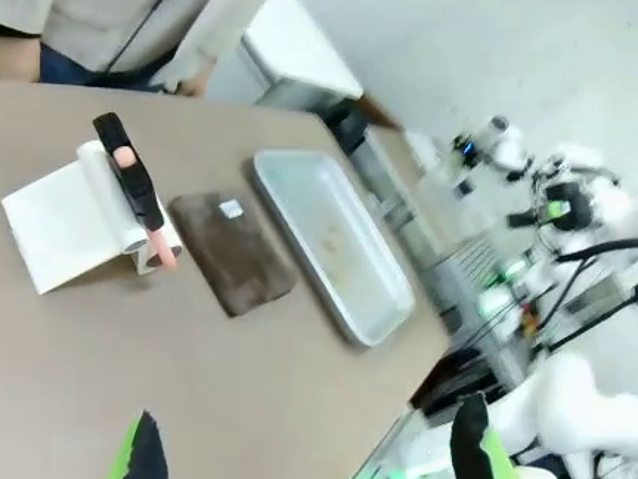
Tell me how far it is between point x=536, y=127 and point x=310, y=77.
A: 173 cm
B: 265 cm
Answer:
B
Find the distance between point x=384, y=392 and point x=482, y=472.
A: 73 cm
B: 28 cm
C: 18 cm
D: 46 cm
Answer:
A
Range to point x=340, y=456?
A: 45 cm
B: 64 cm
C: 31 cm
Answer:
B
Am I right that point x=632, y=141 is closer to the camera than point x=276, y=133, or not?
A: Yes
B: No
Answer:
B
